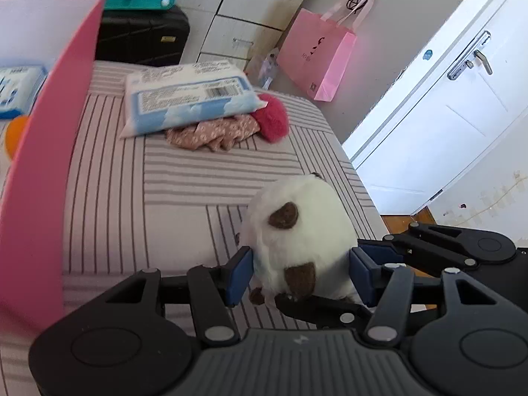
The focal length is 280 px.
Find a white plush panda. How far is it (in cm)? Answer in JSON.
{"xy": [301, 235], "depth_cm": 14.4}
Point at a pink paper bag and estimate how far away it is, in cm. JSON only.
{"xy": [316, 60], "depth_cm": 87.0}
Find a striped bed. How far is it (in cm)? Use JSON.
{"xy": [149, 190], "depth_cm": 21.0}
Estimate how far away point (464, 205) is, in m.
1.45
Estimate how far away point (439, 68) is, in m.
0.72
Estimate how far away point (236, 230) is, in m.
0.23
